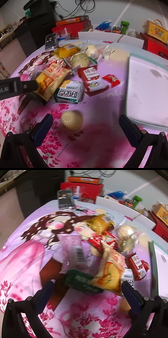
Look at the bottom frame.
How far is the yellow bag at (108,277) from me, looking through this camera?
11.1 cm
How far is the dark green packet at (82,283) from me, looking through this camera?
13.1 cm
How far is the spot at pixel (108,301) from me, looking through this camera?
14.6 cm
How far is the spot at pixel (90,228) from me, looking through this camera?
24.7 cm
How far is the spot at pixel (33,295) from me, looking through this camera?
13.5 cm
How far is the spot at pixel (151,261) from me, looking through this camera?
21.0 cm
